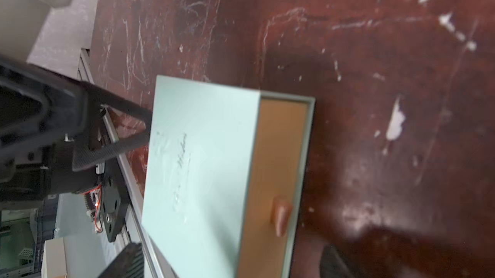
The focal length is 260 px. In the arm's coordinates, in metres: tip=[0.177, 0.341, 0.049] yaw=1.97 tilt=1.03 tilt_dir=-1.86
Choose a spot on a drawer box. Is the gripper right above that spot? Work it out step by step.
Drawer box: pixel (228, 137)
Going straight down, the gripper lands at: (248, 248)
Offset right in the image ≈ -0.006 m
Offset up in the image ≈ 0.040 m
Image right, in the arm's axes = (cos(yaw), sin(yaw)) = (cos(1.97), sin(1.97)) = (-0.389, 0.921)
Image up, in the arm's axes = (-sin(yaw), cos(yaw)) = (-0.921, -0.389)
Move = offset right · image right + offset up · image up = -0.006 · (-0.389, 0.921) + 0.040 · (-0.921, -0.389) = (-0.035, -0.021) m
Target = tip + move = (0.177, 0.341) + (-0.035, -0.021) = (0.142, 0.320) m
Length of the move = √((-0.035)² + (-0.021)²) = 0.041 m
Lined up (within 0.02 m)? 0.041 ≥ 0.02, so no
